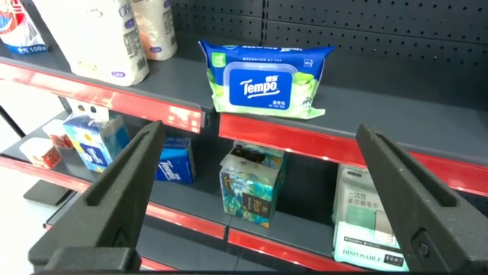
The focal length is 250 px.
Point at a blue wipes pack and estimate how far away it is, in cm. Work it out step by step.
Pixel: (262, 80)
Edge pixels: (208, 77), (317, 83)
Apparent size = sqrt((317 - 208)**2 + (83 - 77)**2) = 109 px
True size ~ 17.2 cm
Depth = focal length * true size / apparent size = 250 * 17.2 / 109 = 39.4 cm
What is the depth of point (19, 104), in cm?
180.1
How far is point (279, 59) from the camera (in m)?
0.368
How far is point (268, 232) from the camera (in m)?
0.676
